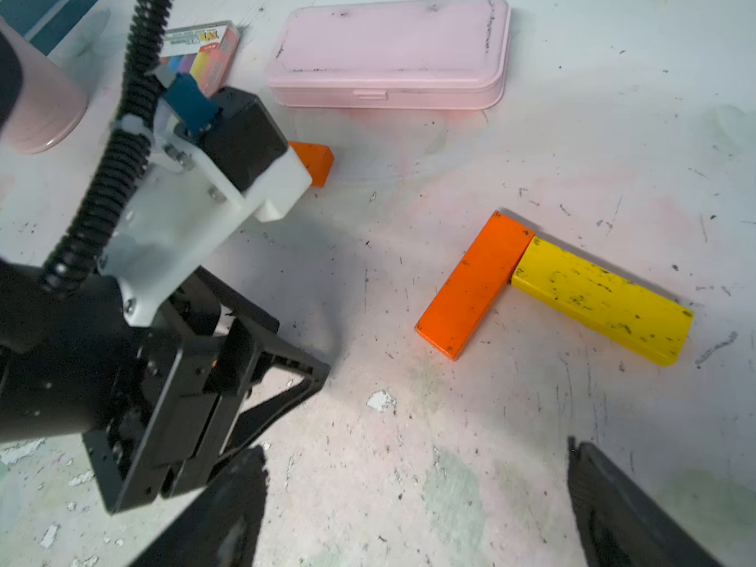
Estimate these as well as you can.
Please check if the fingers are aligned to the orange block at (471, 285) within 3 centimeters. Reply YES or NO.

NO

Compute the depth of the orange block at (471, 285) in camera coordinates. (Unit: cm) Reply in plain English.

Approximately 22.5 centimeters.

